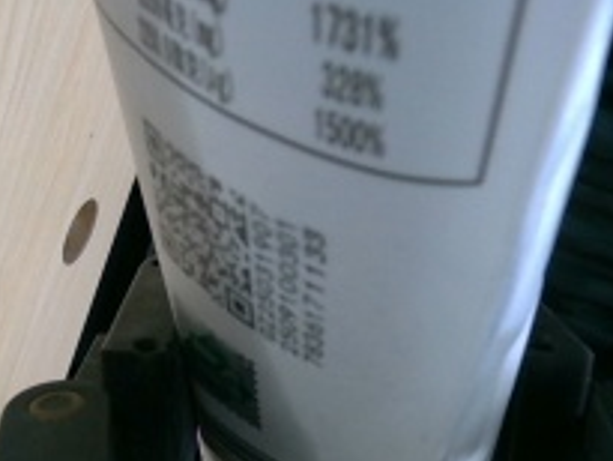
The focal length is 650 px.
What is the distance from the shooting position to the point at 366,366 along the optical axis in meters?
0.07

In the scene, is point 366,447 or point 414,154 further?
point 366,447

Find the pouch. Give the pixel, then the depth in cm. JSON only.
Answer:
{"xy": [330, 124], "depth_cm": 5.1}

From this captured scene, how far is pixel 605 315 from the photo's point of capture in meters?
1.82

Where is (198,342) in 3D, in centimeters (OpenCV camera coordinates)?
(-1.3, 1.4, 7.8)

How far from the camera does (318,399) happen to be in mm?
71

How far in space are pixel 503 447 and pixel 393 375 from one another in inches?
1.06

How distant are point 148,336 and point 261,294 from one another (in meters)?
0.02

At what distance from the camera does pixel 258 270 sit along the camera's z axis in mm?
64

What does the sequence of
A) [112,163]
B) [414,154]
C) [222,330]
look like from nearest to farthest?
[414,154]
[222,330]
[112,163]

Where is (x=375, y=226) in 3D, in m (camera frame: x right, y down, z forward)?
(0.006, 0.000, 0.056)

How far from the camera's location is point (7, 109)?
0.29m

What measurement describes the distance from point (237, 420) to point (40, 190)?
0.31 meters

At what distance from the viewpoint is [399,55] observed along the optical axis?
46 mm

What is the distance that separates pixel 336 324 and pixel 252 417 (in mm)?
22

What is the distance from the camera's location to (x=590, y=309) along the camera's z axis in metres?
1.82

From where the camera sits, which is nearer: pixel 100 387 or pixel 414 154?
pixel 414 154

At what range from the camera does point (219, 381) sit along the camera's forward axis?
7.8 centimetres
